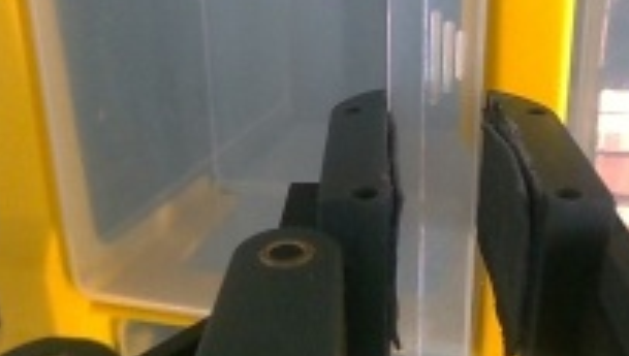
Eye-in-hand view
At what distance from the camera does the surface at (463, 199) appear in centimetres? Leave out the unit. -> 9.1
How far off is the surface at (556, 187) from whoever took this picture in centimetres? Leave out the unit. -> 7.2
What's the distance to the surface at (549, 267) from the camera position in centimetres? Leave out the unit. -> 7.2
